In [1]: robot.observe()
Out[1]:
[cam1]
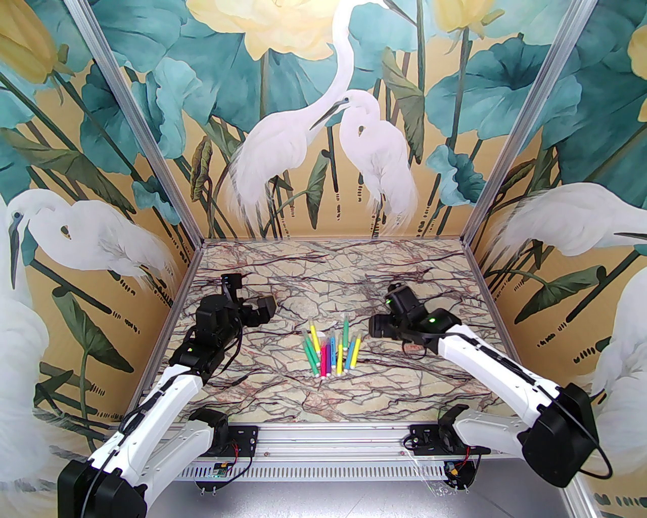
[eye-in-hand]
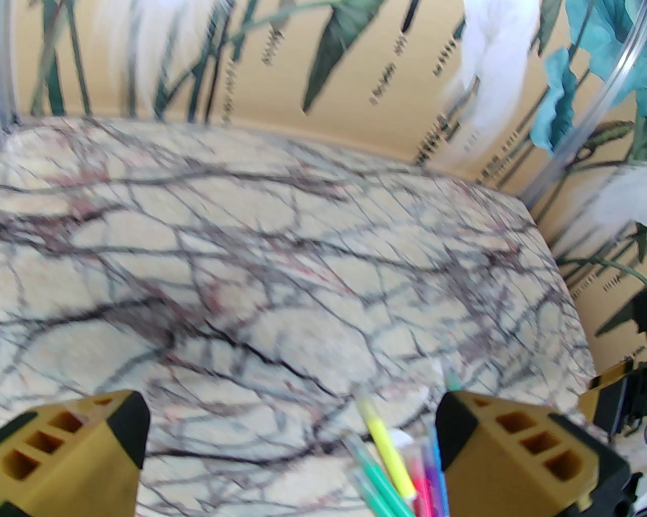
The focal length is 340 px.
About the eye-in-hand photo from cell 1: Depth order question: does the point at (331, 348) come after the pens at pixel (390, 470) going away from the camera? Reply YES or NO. YES.
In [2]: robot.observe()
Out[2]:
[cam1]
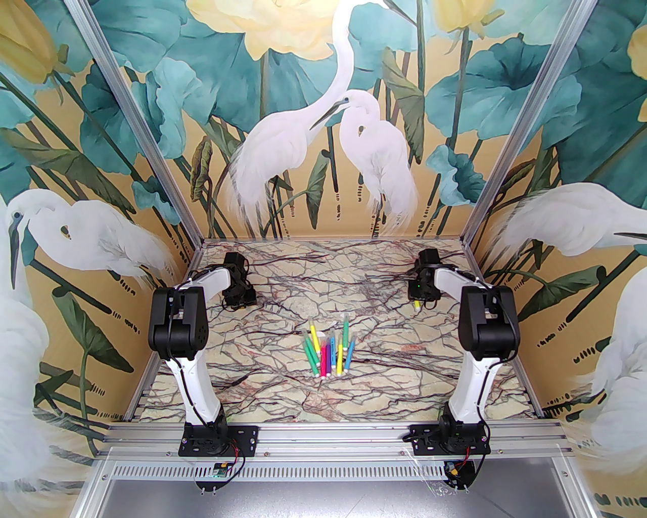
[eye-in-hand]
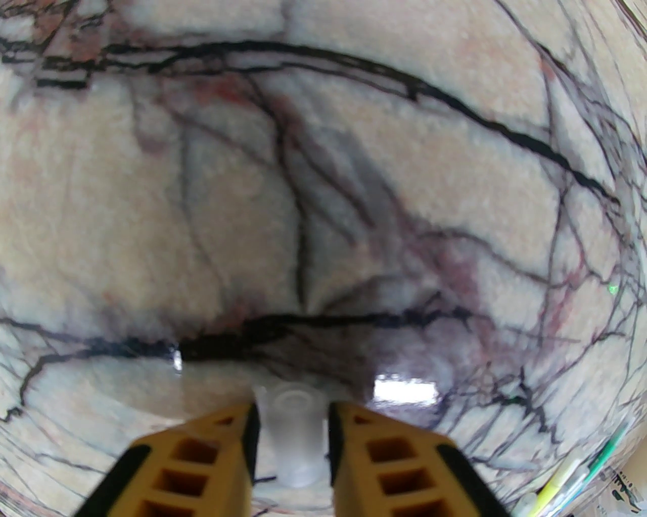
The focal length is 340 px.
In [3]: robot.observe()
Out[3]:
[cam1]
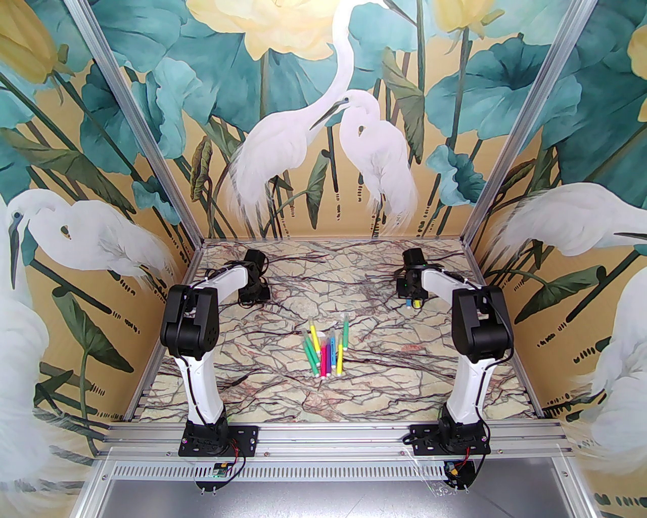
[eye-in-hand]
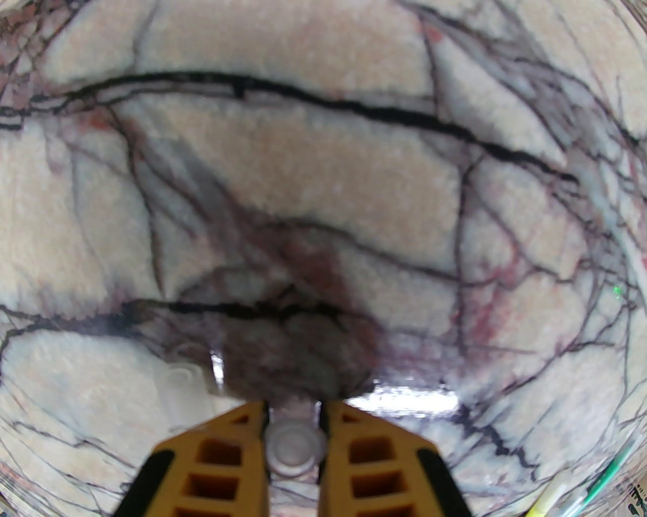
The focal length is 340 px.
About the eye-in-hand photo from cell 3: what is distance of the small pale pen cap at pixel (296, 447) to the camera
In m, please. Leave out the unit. 0.064
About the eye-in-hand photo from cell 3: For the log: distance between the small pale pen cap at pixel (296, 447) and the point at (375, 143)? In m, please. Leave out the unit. 0.074
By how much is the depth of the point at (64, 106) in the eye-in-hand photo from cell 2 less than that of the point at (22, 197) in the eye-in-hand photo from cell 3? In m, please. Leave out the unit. 0.021
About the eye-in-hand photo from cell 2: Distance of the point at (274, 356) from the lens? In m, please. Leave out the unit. 0.086
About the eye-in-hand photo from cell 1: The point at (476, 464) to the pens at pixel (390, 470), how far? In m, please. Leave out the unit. 0.245
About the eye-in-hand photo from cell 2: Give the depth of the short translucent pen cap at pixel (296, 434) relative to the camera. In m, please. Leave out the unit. 0.084
